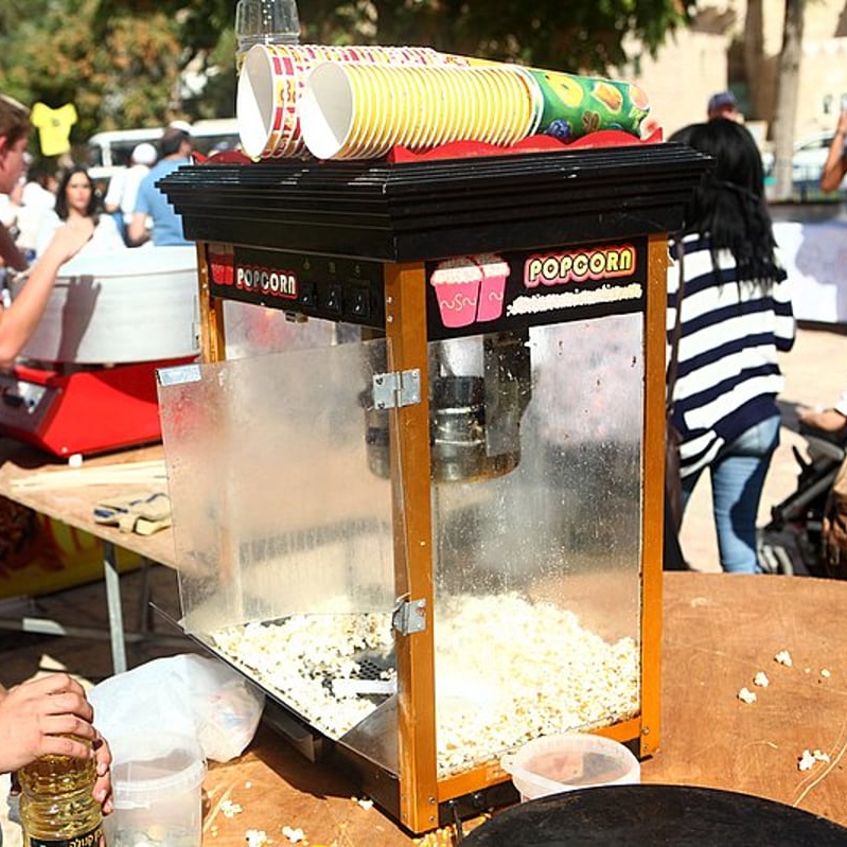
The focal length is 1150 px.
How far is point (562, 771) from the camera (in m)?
1.658
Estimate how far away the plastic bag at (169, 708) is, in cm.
193.9
